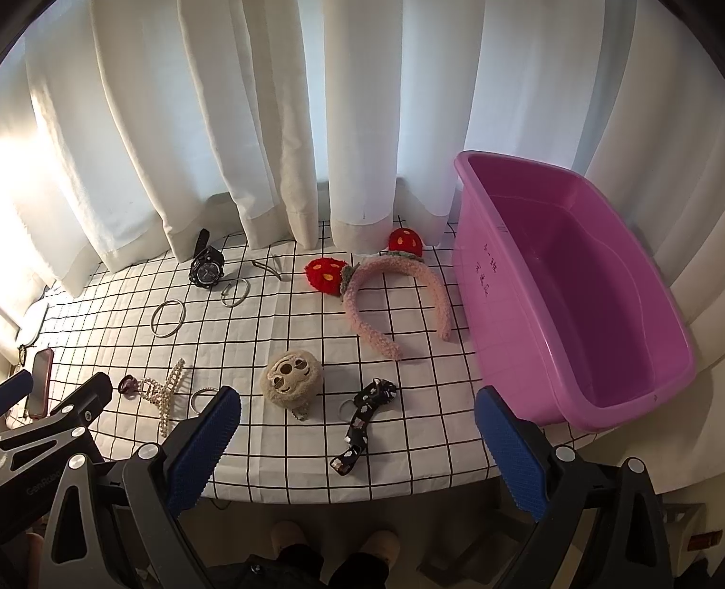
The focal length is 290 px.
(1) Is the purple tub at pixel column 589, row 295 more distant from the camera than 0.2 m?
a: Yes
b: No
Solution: a: Yes
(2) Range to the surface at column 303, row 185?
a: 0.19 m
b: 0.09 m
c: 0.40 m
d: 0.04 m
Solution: c: 0.40 m
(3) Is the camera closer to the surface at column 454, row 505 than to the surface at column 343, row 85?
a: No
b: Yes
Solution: a: No
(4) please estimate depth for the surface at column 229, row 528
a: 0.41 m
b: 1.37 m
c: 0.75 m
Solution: c: 0.75 m
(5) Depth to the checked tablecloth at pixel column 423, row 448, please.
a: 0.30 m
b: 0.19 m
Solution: a: 0.30 m
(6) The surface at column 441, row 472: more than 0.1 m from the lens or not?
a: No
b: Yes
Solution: b: Yes
